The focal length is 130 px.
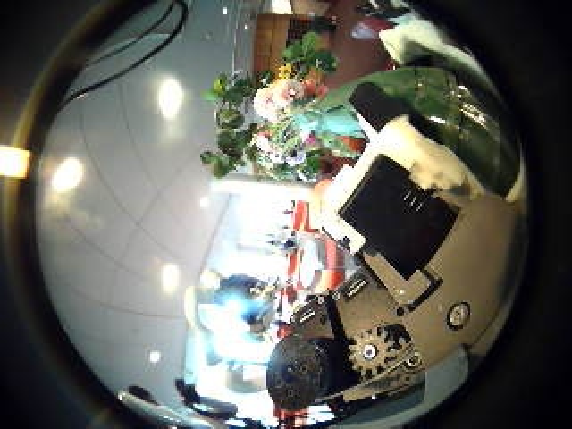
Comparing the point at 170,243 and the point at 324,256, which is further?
the point at 170,243

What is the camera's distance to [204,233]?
306.4cm

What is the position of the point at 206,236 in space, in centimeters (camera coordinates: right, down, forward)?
(-193.2, 64.6, 312.8)

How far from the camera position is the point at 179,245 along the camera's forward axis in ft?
7.079

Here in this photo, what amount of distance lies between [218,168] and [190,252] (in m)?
2.077

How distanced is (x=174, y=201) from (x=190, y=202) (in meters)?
0.473

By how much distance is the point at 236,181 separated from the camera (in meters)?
3.257

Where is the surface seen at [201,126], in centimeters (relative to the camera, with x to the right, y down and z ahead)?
(-186.3, -196.4, 246.1)

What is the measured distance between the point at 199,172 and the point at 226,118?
6.088 ft

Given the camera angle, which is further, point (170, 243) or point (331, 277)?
point (170, 243)

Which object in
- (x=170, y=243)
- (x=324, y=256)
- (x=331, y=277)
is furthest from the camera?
(x=170, y=243)

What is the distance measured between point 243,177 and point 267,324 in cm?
337.8

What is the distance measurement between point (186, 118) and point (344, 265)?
10.740 feet

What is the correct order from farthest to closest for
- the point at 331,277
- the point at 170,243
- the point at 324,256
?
the point at 170,243
the point at 331,277
the point at 324,256

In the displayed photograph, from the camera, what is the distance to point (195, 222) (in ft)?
8.873

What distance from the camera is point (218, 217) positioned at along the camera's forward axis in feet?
12.491

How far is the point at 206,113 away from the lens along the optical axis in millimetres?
2524

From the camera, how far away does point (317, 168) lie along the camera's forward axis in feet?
4.008

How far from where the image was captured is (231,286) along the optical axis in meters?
0.351

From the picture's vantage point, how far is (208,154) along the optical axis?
1.464 metres

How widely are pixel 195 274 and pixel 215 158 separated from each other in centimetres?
267.6

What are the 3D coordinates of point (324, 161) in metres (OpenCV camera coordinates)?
(1.010, -1.193, 3.038)

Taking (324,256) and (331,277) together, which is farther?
(331,277)
